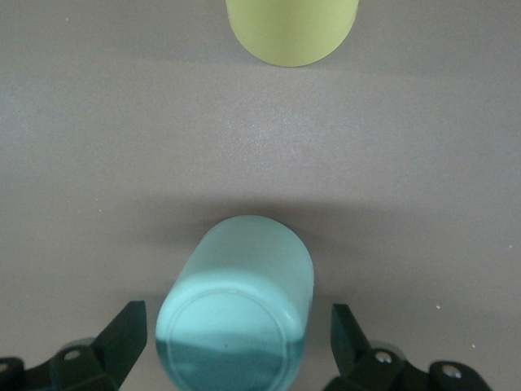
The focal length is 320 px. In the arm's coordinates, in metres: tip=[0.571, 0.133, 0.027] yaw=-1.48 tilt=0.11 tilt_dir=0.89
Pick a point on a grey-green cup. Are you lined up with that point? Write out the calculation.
Grey-green cup: at (241, 281)
Where the gripper would land: (241, 311)
Gap right in the picture ≈ 0.008 m
Gap up in the picture ≈ 0.031 m
Picture right, in the arm's axes = (cos(yaw), sin(yaw)) = (cos(-1.48), sin(-1.48)) = (0.091, -0.996)
Picture up, in the arm's axes = (-sin(yaw), cos(yaw)) = (0.996, 0.091)
Move = gap right · picture right + gap up · picture up = 0.008 · (0.091, -0.996) + 0.031 · (0.996, 0.091) = (0.032, -0.005) m
Goal = tip + move = (0.571, 0.133) + (0.032, -0.005) = (0.603, 0.128) m
Distance to move = √(0.032² + (-0.005)²) = 0.032 m
Lined up (within 0.02 m)? 0.032 ≥ 0.02, so no
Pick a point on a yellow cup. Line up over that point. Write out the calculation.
Yellow cup: at (291, 28)
Where the gripper would land: (241, 311)
Gap right in the picture ≈ 0.027 m
Gap up in the picture ≈ 0.140 m
Picture right, in the arm's axes = (cos(yaw), sin(yaw)) = (cos(-1.48), sin(-1.48)) = (0.091, -0.996)
Picture up, in the arm's axes = (-sin(yaw), cos(yaw)) = (0.996, 0.091)
Move = gap right · picture right + gap up · picture up = 0.027 · (0.091, -0.996) + 0.140 · (0.996, 0.091) = (0.142, -0.014) m
Goal = tip + move = (0.571, 0.133) + (0.142, -0.014) = (0.713, 0.119) m
Distance to move = √(0.142² + (-0.014)²) = 0.143 m
Lined up already (within 0.02 m)? 0.143 ≥ 0.02, so no
